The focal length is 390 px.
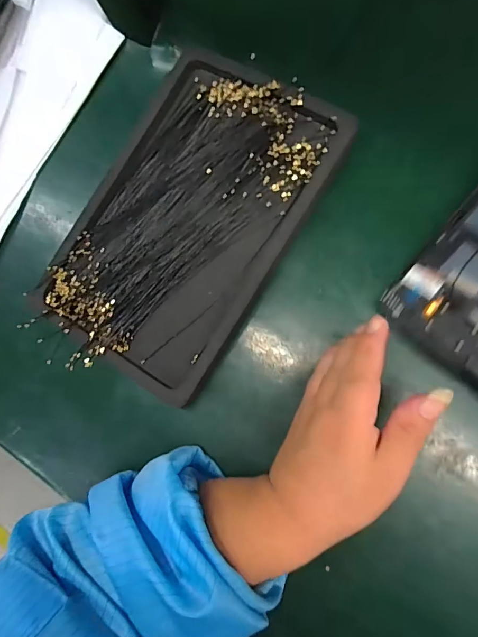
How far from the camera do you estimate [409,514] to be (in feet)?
0.856

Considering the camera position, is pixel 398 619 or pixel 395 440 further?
pixel 398 619

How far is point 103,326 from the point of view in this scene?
298 millimetres

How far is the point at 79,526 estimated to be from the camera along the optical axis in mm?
232

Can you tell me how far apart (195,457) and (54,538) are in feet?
0.318

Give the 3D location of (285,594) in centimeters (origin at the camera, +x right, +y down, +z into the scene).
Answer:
(3.2, 19.0, 26.1)

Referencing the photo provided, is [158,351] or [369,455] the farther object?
[158,351]

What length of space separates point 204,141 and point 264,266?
109 millimetres

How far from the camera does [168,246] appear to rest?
0.989 ft

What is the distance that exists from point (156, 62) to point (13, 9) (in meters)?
0.152

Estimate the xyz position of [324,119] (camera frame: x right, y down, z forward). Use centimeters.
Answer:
(6.4, -14.9, 29.6)

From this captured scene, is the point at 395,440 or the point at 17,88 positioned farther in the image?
the point at 17,88

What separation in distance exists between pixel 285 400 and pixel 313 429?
61 mm

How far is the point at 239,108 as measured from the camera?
0.298 metres

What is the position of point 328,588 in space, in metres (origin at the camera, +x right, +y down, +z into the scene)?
(0.061, 0.185, 0.260)

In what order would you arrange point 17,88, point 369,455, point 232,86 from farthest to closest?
point 17,88 > point 232,86 > point 369,455

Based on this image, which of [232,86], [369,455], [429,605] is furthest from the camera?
[232,86]

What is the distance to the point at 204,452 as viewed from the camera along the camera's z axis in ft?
0.931

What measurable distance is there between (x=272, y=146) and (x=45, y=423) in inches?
11.14

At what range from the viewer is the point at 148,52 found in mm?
344

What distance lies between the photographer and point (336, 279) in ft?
0.950

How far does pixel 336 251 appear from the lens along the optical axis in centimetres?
29.0

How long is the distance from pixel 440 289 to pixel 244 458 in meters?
0.178
